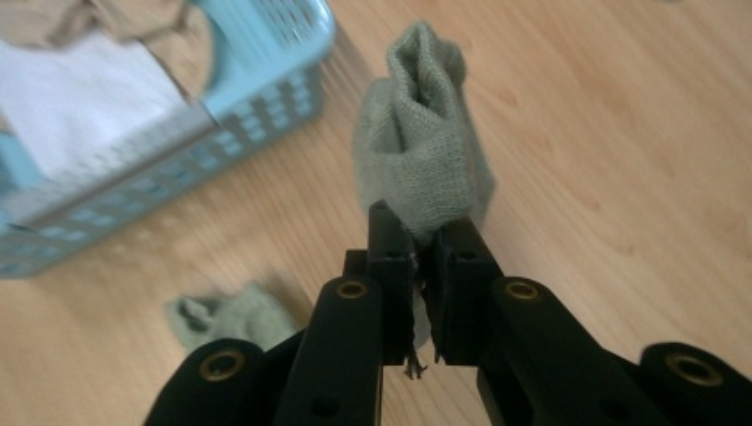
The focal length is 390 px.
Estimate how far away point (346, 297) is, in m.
0.072
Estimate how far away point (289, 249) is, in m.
0.223
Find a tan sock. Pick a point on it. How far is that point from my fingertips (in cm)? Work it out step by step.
Where the fingertips would meet: pixel (405, 235), depth: about 11.2 cm
Tan sock: pixel (181, 47), depth: about 23.2 cm
Forward = object depth - fingertip depth = 23.2 - 11.2 = 12.0 cm
Right of the fingertips: about -12.6 cm
Down from the fingertips: about -10.7 cm
Distance = sqrt(forward^2 + right^2 + down^2) = sqrt(12.0^2 + (-12.6)^2 + (-10.7)^2) = 20.4 cm
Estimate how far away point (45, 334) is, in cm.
20.3
